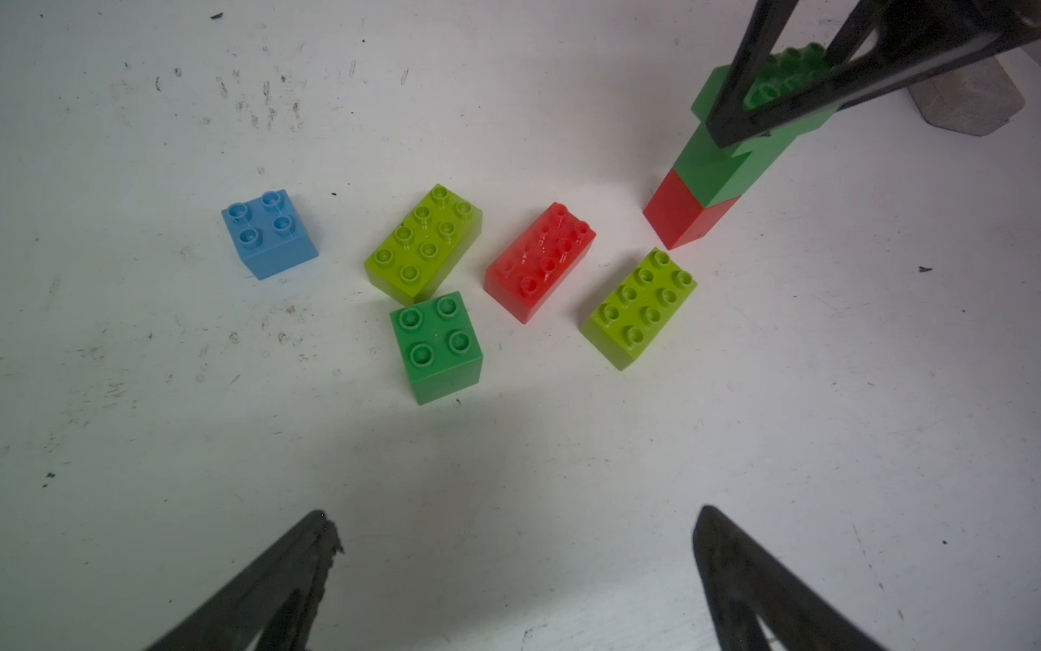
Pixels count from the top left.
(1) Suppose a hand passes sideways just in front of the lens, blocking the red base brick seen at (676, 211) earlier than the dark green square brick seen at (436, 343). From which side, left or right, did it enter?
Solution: Right.
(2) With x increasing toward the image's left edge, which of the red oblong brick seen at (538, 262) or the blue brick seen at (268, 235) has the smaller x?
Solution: The red oblong brick.
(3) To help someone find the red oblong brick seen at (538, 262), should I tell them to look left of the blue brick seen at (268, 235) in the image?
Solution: No.
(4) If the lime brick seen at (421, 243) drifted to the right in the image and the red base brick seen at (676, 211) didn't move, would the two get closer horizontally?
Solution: Yes.
